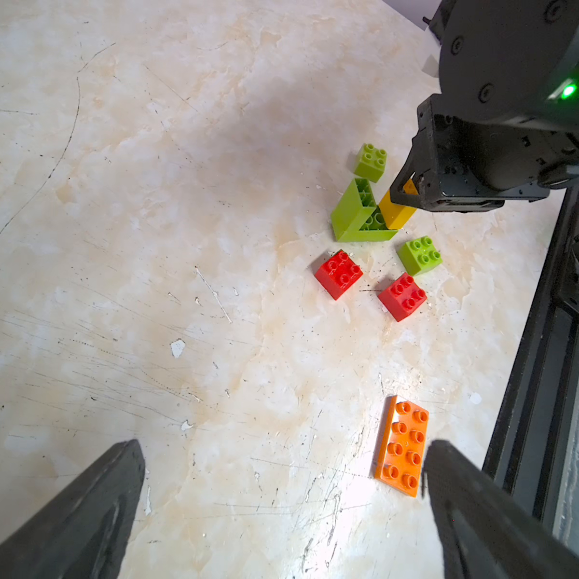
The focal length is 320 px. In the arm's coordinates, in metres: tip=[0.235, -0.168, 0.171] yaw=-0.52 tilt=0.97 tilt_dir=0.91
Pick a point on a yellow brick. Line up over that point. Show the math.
Yellow brick: at (397, 213)
Spot straight below the gripper: (231, 459)
Error right in the image ≈ 0.143 m
Error up in the image ≈ 0.196 m
Image right, in the arm's axes = (cos(yaw), sin(yaw)) = (cos(-0.52), sin(-0.52)) = (0.868, -0.497)
Image up, in the arm's axes = (-sin(yaw), cos(yaw)) = (0.497, 0.868)
Move = error right × image right + error up × image up = 0.143 × (0.868, -0.497) + 0.196 × (0.497, 0.868) = (0.222, 0.099) m
New position = tip + move = (0.235, -0.168) + (0.222, 0.099) = (0.457, -0.069) m
Distance to move = √(0.222² + 0.099²) = 0.243 m
Already lined up (within 0.02 m)? 0.243 ≥ 0.02, so no
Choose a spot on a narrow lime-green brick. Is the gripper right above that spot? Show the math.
Narrow lime-green brick: at (420, 258)
Spot straight below the gripper: (231, 459)
Error right in the image ≈ 0.180 m
Error up in the image ≈ 0.171 m
Image right, in the arm's axes = (cos(yaw), sin(yaw)) = (cos(-0.52), sin(-0.52)) = (0.868, -0.497)
Image up, in the arm's axes = (-sin(yaw), cos(yaw)) = (0.497, 0.868)
Move = error right × image right + error up × image up = 0.180 × (0.868, -0.497) + 0.171 × (0.497, 0.868) = (0.241, 0.059) m
New position = tip + move = (0.235, -0.168) + (0.241, 0.059) = (0.476, -0.109) m
Distance to move = √(0.241² + 0.059²) = 0.248 m
Lined up (within 0.02 m)? 0.248 ≥ 0.02, so no
